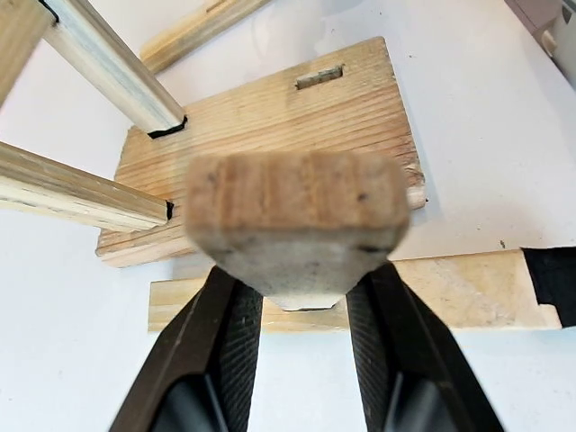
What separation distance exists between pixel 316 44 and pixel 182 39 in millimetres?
157

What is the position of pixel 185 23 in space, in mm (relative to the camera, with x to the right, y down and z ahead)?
(-125, -238, 310)

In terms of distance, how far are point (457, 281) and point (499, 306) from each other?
0.064ft

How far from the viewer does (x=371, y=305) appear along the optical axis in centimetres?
6.7

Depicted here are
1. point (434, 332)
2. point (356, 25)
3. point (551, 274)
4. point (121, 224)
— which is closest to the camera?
point (434, 332)

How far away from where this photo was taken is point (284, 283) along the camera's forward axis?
70mm

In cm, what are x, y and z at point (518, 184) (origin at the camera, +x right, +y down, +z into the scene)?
(13.4, -2.9, 16.4)

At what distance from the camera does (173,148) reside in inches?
9.02

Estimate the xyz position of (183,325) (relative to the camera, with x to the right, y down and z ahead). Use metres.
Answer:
(-0.026, 0.021, 0.062)

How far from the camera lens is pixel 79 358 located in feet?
0.71

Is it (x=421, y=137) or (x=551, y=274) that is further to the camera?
(x=421, y=137)

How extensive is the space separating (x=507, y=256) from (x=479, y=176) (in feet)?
0.21

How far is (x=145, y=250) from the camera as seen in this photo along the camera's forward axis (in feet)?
0.65

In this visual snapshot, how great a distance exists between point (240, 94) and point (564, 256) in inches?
9.26

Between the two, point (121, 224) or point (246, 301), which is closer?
point (246, 301)

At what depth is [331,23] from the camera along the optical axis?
0.28 metres

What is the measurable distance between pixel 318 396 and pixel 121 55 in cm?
25.1

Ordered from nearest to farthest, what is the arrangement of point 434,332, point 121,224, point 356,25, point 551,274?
1. point 434,332
2. point 551,274
3. point 121,224
4. point 356,25

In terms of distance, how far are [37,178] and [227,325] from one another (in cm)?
13.7

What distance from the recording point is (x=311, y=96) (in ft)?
0.66

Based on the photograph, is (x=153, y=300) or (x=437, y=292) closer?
(x=437, y=292)

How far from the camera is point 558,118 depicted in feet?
0.56

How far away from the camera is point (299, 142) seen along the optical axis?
0.19 meters
